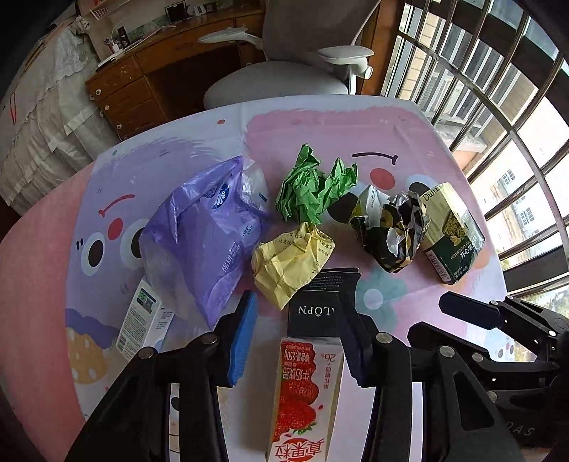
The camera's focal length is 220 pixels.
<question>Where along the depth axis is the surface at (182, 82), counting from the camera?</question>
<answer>Roughly 89.0 cm</answer>
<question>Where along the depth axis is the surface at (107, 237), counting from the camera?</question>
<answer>Roughly 24.1 cm</answer>
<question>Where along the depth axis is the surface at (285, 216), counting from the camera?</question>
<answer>Roughly 21.8 cm</answer>
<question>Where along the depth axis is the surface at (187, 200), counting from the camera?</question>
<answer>Roughly 14.6 cm</answer>
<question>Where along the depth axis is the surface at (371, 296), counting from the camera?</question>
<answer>Roughly 20.5 cm</answer>
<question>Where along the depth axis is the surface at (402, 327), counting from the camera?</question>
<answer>Roughly 19.2 cm</answer>
